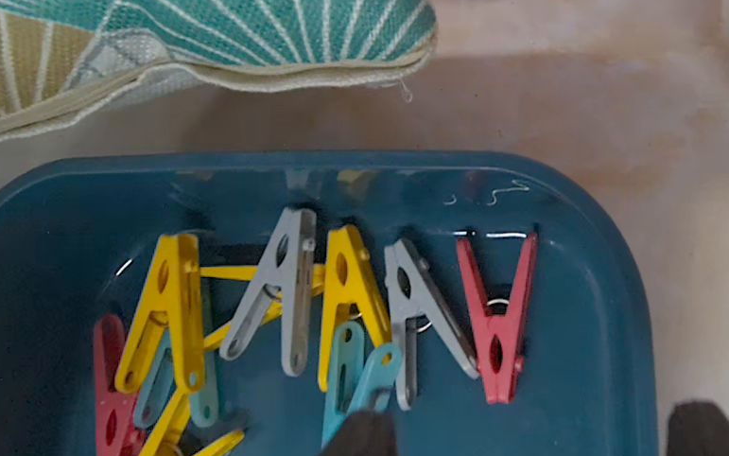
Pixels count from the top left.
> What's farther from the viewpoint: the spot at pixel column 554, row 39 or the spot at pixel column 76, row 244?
The spot at pixel column 76, row 244.
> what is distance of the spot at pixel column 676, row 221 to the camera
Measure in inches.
~9.0 in.
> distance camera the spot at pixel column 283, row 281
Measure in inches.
~10.3 in.
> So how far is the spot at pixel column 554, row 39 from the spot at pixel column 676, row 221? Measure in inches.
~3.4 in.
